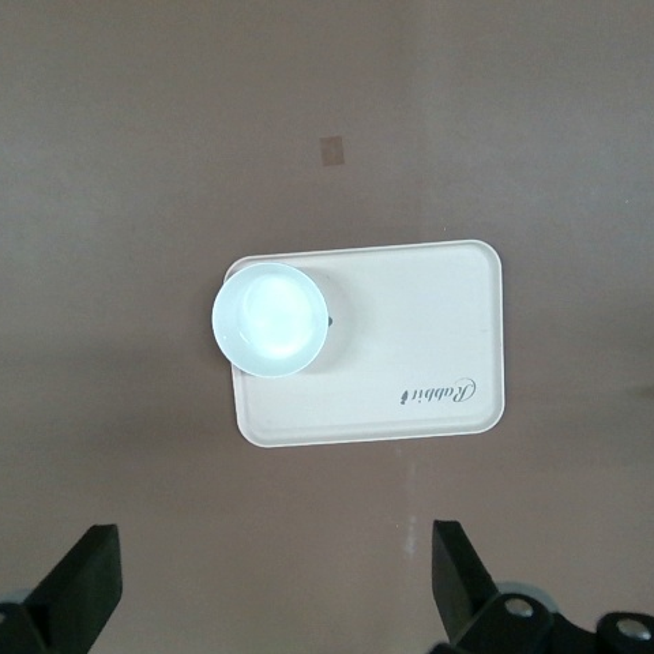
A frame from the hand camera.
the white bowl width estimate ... 0.119 m
